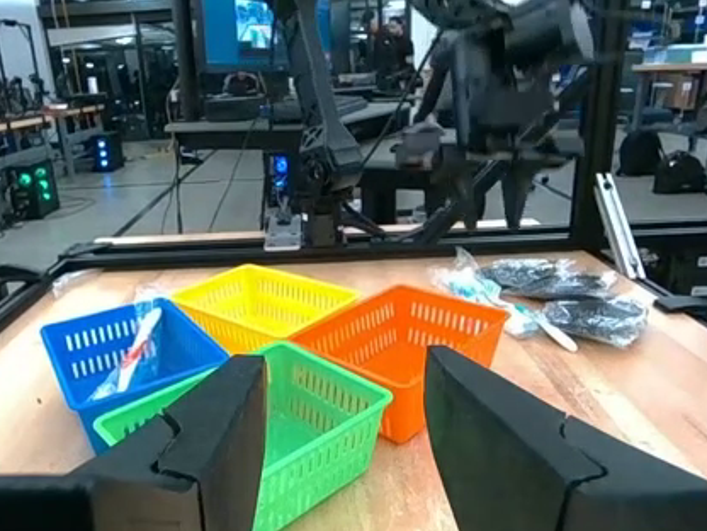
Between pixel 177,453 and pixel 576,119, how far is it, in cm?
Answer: about 81.7cm
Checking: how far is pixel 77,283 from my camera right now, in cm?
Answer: about 70.7cm
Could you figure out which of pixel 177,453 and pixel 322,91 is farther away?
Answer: pixel 322,91
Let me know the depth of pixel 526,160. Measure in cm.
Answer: about 56.2cm
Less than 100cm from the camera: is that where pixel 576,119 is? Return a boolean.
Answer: true
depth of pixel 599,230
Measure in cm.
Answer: about 78.9cm
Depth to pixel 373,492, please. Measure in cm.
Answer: about 34.6cm
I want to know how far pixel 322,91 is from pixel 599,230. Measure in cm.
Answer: about 42.1cm
